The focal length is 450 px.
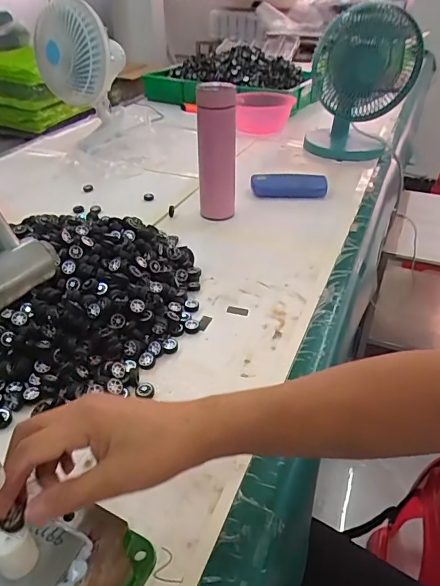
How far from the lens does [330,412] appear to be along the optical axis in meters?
0.324

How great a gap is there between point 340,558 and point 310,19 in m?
2.684

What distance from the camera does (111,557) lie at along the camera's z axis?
32.0cm

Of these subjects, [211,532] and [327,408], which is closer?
[327,408]

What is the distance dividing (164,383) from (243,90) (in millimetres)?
1080

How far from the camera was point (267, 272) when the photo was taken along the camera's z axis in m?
0.662

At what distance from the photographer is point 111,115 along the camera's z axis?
1.114 meters

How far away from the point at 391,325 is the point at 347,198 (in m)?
0.762

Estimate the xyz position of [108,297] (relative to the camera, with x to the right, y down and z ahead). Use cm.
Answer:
(-13.0, 0.5, 52.7)

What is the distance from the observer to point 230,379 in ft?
1.626

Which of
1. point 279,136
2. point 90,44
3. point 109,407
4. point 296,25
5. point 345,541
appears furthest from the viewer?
point 296,25

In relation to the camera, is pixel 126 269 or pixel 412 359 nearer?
pixel 412 359

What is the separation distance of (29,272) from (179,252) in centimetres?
41.0

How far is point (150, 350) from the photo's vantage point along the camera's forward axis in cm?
51.6

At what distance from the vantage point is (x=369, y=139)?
44.03 inches

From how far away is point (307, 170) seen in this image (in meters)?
1.027

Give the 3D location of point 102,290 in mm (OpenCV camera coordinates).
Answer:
(-139, -4, 530)

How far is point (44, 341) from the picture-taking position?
1.619 ft

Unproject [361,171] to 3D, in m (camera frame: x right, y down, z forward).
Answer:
(0.326, -0.279, 1.034)

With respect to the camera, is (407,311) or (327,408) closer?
(327,408)

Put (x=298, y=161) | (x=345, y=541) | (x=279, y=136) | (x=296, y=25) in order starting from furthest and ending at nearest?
(x=296, y=25) → (x=279, y=136) → (x=298, y=161) → (x=345, y=541)

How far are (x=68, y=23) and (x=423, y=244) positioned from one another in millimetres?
1077

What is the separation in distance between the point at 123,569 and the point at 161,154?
2.972 feet
